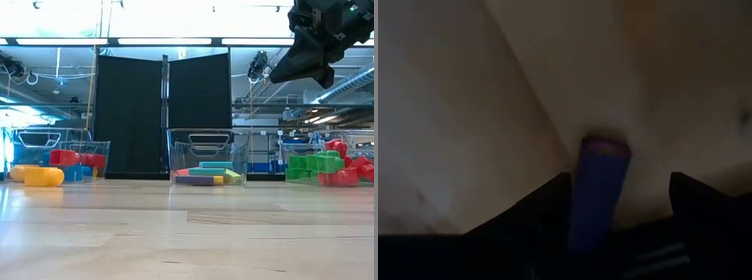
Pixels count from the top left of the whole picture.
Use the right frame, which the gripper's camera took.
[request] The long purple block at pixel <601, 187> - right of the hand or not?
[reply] No.
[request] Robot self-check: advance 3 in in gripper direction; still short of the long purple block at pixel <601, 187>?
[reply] No.
